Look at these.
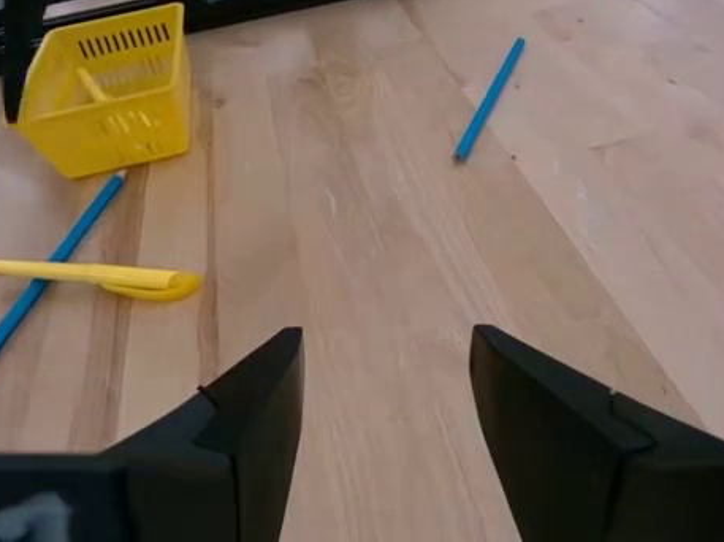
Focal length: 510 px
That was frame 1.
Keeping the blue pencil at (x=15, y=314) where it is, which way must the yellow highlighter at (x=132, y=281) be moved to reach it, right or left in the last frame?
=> left
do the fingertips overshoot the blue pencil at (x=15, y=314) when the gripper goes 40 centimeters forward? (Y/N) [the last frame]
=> Y
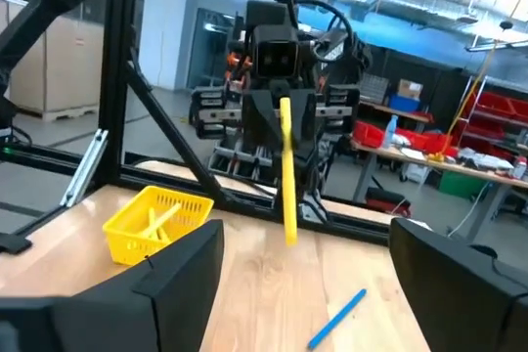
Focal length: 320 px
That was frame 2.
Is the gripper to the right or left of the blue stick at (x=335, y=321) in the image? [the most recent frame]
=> left
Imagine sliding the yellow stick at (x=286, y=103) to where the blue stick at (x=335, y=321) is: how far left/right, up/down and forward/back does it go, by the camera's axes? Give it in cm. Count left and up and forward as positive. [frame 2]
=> (-6.7, -25.9, 8.8)
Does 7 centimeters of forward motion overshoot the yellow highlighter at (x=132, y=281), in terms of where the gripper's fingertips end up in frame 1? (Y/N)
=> N
